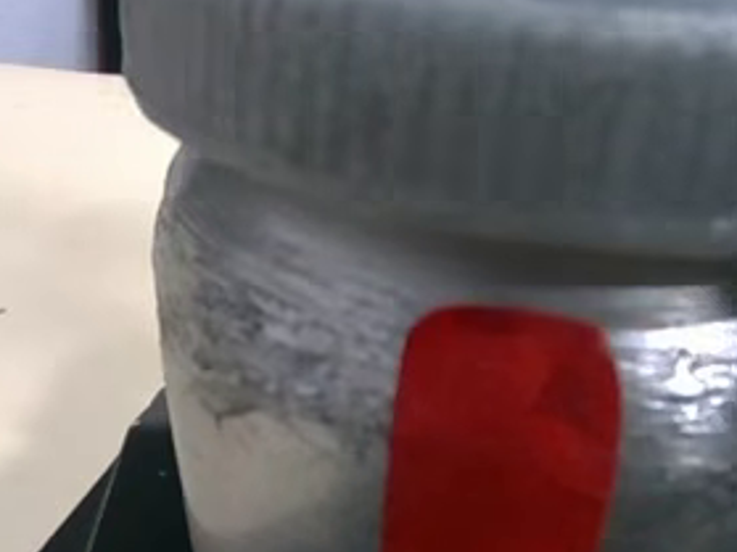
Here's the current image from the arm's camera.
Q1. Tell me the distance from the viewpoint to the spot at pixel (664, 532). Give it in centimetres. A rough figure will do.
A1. 5 cm.

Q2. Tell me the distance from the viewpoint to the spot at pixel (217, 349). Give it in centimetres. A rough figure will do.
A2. 6 cm.

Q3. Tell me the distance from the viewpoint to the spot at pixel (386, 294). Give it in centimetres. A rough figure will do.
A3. 5 cm.

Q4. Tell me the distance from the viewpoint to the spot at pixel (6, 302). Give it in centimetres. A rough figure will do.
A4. 44 cm.

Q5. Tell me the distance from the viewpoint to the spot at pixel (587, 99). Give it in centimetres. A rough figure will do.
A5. 5 cm.

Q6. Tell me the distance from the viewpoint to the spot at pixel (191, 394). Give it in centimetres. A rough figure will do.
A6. 6 cm.

